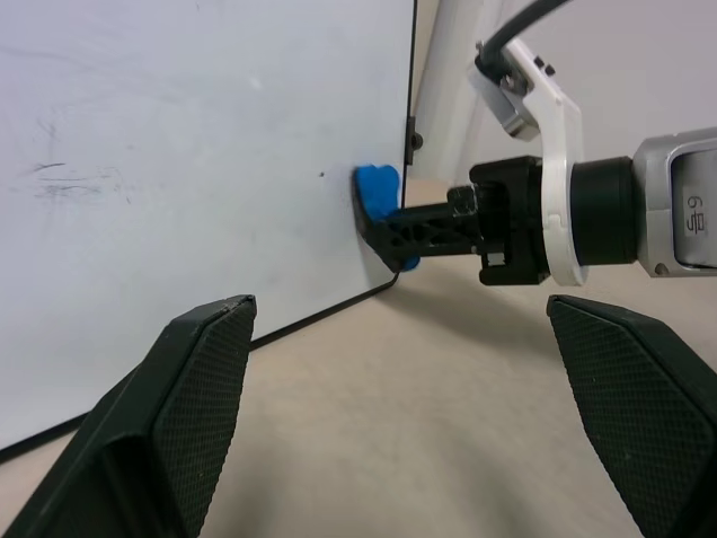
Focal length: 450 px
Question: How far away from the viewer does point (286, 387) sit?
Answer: 19.4 centimeters

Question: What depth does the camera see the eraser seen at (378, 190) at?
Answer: 25.0 centimeters

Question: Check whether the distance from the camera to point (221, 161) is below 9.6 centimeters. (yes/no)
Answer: no

